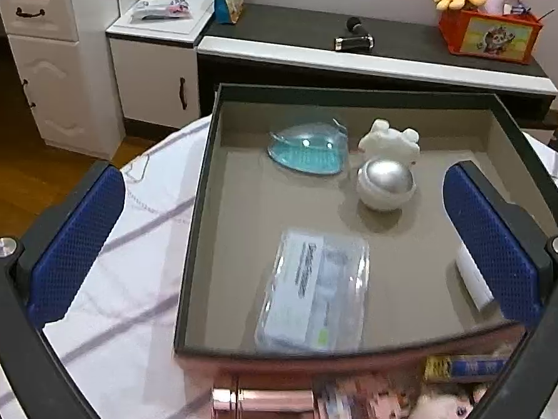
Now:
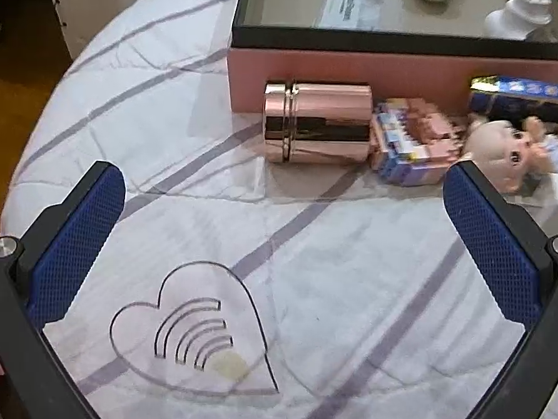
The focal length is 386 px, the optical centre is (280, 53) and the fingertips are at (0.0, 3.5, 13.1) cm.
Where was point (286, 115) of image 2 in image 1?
[232, 411]
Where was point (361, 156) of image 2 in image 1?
out of view
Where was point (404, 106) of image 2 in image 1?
[352, 389]
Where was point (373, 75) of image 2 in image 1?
[322, 371]
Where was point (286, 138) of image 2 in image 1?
out of view
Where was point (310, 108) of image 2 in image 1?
[256, 408]
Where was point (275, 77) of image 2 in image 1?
[222, 381]
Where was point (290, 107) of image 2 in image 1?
[236, 407]
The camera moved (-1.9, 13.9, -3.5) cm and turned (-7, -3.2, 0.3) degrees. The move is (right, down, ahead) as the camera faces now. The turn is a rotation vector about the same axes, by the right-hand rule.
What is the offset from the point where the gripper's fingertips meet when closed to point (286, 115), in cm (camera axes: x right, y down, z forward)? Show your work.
In image 1: (232, 411)
Lens distortion: too large to triangulate
Depth ≈ 17.8 cm
Right of the camera = (x - centre x) · depth / focal length = (286 - 280) · 17.8 / 386 = 0.3 cm
Down from the camera = (y - centre y) · depth / focal length = (115 - 53) · 17.8 / 386 = 2.9 cm
Offset = (right, down, depth) - fingertips = (0.3, 2.9, 17.8) - (0.0, 3.5, 13.1) = (0.3, -0.6, 4.7) cm
Between the fingers? no
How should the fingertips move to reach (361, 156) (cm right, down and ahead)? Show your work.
In image 1: out of view, so can't triangulate
Depth ≈ 18.3 cm
Right of the camera ≈ 4.0 cm
Down from the camera ≈ 5.1 cm
Offset = (right, down, depth) - fingertips = (4.0, 5.1, 18.3) - (0.0, 3.5, 13.1) = (4.0, 1.6, 5.2) cm
Between the fingers? no
